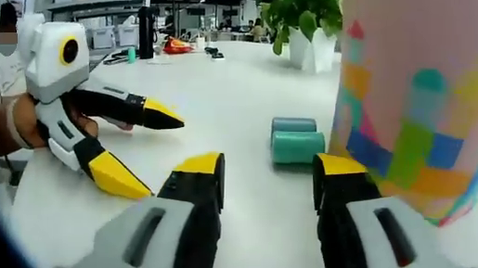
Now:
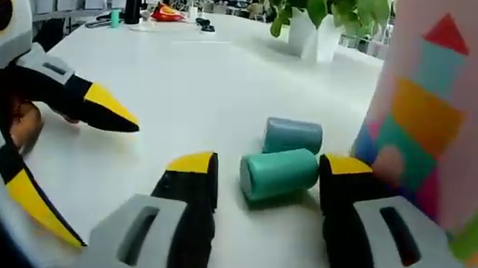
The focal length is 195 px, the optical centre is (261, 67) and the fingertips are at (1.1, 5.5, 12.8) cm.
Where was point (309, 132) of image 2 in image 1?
[305, 124]
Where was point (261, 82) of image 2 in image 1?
[268, 92]
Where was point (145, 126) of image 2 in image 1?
[186, 124]
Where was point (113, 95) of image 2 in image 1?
[162, 105]
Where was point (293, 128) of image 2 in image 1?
[293, 123]
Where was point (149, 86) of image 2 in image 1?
[179, 102]
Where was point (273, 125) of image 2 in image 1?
[277, 123]
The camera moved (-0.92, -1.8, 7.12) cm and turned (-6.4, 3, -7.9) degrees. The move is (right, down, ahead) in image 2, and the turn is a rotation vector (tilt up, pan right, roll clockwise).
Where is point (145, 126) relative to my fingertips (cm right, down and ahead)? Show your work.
Match in image 1: (186, 124)
Lens distortion: too large to triangulate
Depth by eye ≈ 14.7 cm
Right of the camera ≈ -10.5 cm
Down from the camera ≈ 5.3 cm
Offset = (right, down, depth) - fingertips = (-10.5, 5.3, 14.7) - (1.1, 5.5, 12.8) = (-11.6, -0.2, 1.9) cm
Between the fingers? no
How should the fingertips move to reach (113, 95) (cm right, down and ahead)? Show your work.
Match in image 1: (162, 105)
Lens distortion: too large to triangulate
Depth by eye ≈ 17.7 cm
Right of the camera ≈ -17.2 cm
Down from the camera ≈ 3.2 cm
Offset = (right, down, depth) - fingertips = (-17.2, 3.2, 17.7) - (1.1, 5.5, 12.8) = (-18.3, -2.3, 4.9) cm
Between the fingers? no
